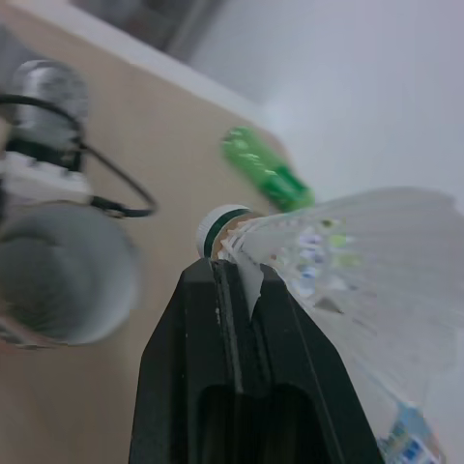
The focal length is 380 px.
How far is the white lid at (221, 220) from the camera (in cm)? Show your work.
True size ≈ 1.8 cm
Opposite edges: (197, 248), (235, 205)
Apparent size = √((235 - 197)² + (248 - 205)²) = 57 px
Distance from the camera = focal length × true size / apparent size = 380 × 1.8 / 57 = 12.0 cm
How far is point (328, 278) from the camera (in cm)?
12.3
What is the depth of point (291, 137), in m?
0.854
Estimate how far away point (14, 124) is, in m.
0.282
